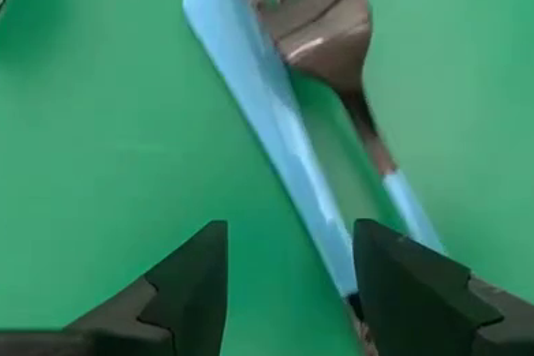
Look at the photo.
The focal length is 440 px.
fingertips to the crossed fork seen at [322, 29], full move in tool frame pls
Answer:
right: 8 mm, up: 47 mm, forward: 22 mm
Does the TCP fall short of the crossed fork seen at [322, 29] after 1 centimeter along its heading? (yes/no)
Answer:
yes
